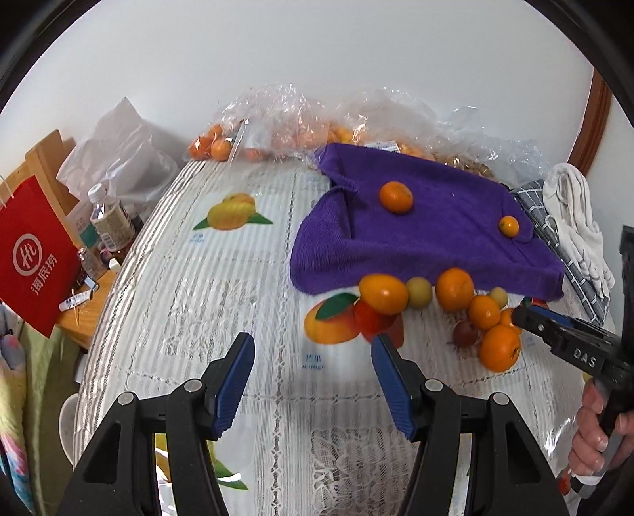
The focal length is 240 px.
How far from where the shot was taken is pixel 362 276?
208 mm

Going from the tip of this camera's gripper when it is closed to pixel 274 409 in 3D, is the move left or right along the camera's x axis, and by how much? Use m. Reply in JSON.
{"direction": "left", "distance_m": 0.026}

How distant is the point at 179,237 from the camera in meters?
0.233

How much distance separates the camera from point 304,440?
0.135 m

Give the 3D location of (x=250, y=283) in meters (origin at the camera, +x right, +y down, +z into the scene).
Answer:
(-0.054, 0.007, 0.206)

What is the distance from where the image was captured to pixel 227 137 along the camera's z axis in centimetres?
30.3

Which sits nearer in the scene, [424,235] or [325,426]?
[325,426]

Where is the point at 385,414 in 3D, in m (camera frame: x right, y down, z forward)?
(0.052, 0.099, 0.148)

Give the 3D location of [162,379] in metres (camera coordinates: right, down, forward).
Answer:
(-0.114, 0.079, 0.147)

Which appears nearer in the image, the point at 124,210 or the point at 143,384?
the point at 143,384

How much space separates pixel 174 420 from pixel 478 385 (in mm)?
219

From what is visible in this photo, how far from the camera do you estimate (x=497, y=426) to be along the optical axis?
46mm

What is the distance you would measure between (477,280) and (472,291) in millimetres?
35

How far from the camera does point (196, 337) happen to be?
0.172m

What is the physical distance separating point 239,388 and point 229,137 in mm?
342

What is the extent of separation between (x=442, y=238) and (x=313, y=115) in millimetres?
265

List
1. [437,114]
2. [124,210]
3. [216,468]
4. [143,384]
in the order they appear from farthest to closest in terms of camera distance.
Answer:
[437,114] > [124,210] > [143,384] > [216,468]

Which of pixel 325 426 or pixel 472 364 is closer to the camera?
pixel 325 426

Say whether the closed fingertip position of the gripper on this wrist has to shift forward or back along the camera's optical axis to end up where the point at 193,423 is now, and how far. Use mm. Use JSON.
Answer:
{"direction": "back", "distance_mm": 75}

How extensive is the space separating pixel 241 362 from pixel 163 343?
4.57 inches

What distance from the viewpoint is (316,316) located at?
193 mm

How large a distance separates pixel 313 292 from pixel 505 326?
17.4cm

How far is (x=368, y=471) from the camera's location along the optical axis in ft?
0.394

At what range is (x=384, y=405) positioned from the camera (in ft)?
0.499

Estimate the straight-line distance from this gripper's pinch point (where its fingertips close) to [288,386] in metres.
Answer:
0.054

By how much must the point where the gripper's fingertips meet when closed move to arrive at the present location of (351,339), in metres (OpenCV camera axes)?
(0.030, 0.015, 0.052)

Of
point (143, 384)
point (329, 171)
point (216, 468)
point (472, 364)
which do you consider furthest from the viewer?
point (329, 171)
